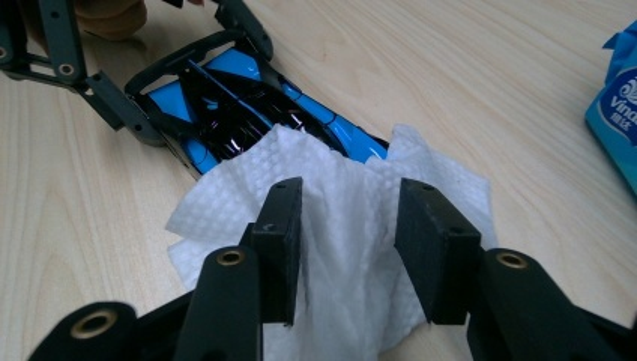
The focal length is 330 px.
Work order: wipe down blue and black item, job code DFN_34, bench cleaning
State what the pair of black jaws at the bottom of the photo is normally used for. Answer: Gripping and holding objects
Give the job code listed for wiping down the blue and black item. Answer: The job code is DFN_34.
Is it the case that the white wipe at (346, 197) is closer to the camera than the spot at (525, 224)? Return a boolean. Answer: True
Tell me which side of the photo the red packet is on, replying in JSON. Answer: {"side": "right", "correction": "The packet is blue, not red."}
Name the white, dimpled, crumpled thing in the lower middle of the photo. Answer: A wipe or tissue
